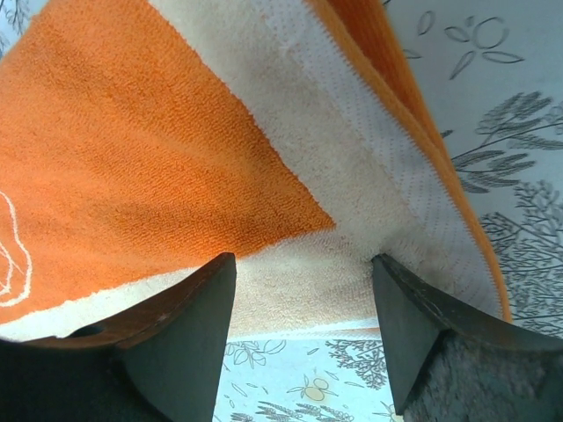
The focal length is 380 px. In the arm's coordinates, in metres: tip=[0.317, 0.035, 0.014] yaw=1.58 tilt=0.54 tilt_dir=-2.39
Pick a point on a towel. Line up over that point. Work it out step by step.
Towel: at (182, 131)
Spot straight below the gripper: (309, 252)
Offset right in the image ≈ -0.054 m
Offset up in the image ≈ 0.044 m
Image right, in the arm's axes = (cos(yaw), sin(yaw)) = (cos(1.58), sin(1.58)) = (-0.009, 1.000)
Image up, in the arm's axes = (-sin(yaw), cos(yaw)) = (-1.000, -0.009)
Move = offset right × image right + offset up × image up = -0.054 × (-0.009, 1.000) + 0.044 × (-1.000, -0.009) = (-0.044, -0.054) m
Goal = tip + move = (0.317, 0.035) + (-0.044, -0.054) = (0.273, -0.019) m
Distance to move = √((-0.044)² + (-0.054)²) = 0.070 m
Lined up before the move (within 0.02 m)? 0.070 ≥ 0.02, so no
